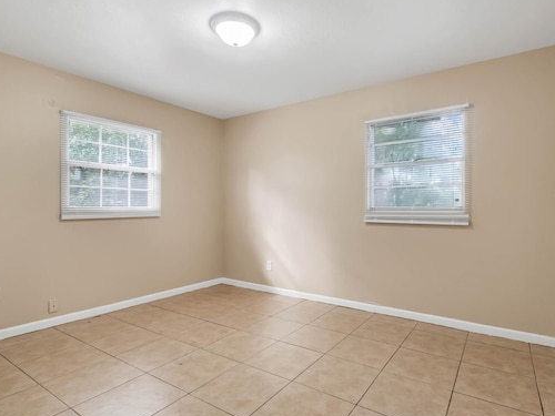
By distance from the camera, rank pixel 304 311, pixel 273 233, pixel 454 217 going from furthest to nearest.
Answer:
1. pixel 273 233
2. pixel 304 311
3. pixel 454 217

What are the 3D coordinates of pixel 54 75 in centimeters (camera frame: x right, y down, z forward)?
(-225, -135, 339)

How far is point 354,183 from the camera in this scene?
3.66 metres

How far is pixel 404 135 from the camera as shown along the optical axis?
3300mm

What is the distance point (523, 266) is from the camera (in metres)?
2.59

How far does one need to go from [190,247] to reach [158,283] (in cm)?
65

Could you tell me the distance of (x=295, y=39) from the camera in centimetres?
260

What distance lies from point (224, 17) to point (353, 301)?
314cm

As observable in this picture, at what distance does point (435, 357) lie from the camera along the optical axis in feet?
7.91

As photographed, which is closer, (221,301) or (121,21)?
(121,21)

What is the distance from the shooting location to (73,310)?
3540 millimetres

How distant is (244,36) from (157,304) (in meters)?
3.27

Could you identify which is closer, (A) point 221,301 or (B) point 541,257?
(B) point 541,257

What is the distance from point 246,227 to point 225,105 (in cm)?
179

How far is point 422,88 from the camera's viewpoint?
10.3 ft

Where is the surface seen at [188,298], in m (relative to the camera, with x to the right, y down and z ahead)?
(-1.16, 1.21, 4.28)

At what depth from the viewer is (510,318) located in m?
2.66

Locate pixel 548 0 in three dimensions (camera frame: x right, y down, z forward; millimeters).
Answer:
(1844, -1410, 1931)

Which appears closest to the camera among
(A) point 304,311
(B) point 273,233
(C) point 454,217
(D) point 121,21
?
(D) point 121,21

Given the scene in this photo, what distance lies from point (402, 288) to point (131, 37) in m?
3.49

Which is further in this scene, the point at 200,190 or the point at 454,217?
the point at 200,190

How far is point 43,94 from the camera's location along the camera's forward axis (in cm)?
331

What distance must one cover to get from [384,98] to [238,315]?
9.73 ft
